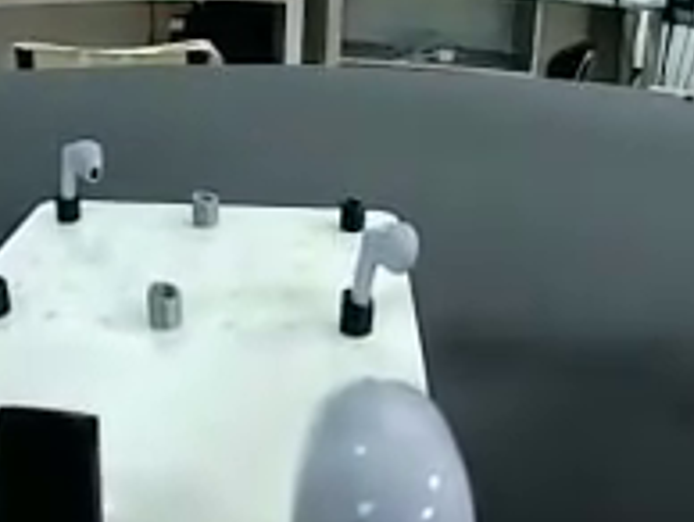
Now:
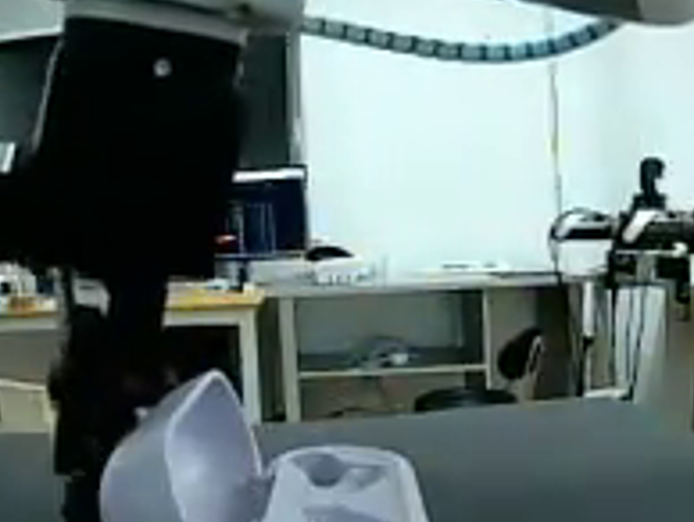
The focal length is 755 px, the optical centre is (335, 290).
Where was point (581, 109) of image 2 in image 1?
out of view
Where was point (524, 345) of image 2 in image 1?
[573, 57]
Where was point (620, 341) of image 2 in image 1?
[670, 76]
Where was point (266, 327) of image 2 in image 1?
[313, 8]
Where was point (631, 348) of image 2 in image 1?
[680, 85]
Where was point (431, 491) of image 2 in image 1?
[494, 136]
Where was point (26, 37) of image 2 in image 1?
out of view
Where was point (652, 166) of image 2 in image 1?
out of view
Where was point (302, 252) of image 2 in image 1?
out of view
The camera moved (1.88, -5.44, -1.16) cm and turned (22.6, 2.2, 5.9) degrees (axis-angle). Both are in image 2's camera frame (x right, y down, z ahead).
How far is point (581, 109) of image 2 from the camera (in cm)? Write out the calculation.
In image 1: out of view, so can't triangulate
Depth by eye ≈ 290.8 cm
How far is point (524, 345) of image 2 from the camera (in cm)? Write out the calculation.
In image 1: (573, 57)
Lens distortion: too large to triangulate
Depth by eye ≈ 187.7 cm
